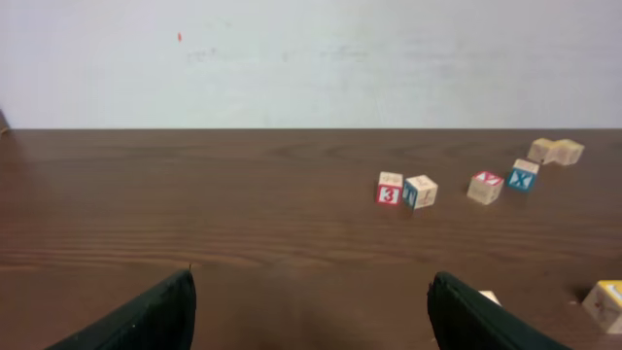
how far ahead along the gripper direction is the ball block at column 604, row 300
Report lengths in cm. Approximately 12.1 centimeters.
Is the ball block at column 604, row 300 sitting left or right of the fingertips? Confirmed: right.
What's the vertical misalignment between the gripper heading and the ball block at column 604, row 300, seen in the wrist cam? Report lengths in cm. Nudge it 13.9 centimeters down.
